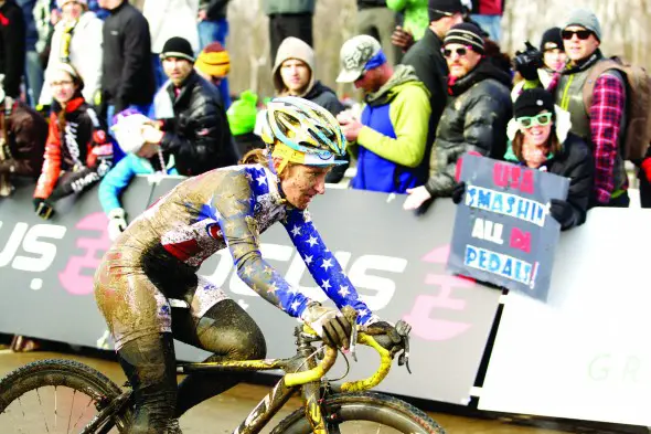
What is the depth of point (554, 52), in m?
13.187
